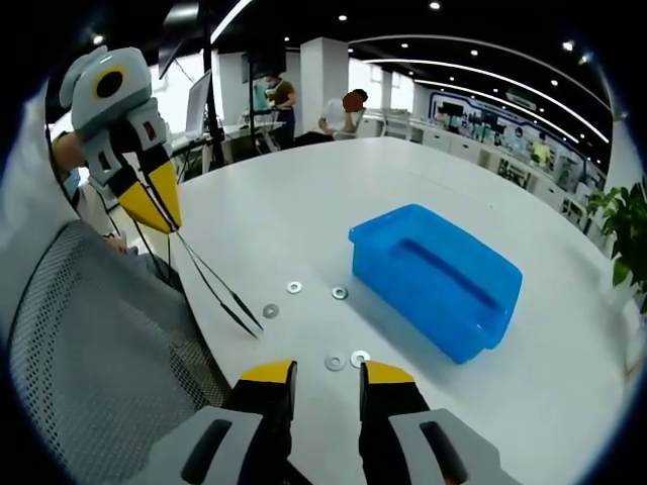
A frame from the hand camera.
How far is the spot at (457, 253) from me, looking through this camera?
218 millimeters
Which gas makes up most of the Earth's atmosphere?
Nitrogen
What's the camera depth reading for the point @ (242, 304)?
186 millimeters
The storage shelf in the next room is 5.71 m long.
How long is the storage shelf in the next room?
5.71 m
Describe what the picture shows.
A wide-angle view of a bright office or lab shows grippers near a white table that holds small metal washers and an open plastic bin.
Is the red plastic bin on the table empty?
The plastic bin on the table is blue, not red, and it looks empty.
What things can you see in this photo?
There are gripper jaws, metal washers, a plastic bin, a white table, a mesh-backed chair, a plant and some people in the background.
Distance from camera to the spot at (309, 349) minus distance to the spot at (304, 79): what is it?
-2871 millimeters
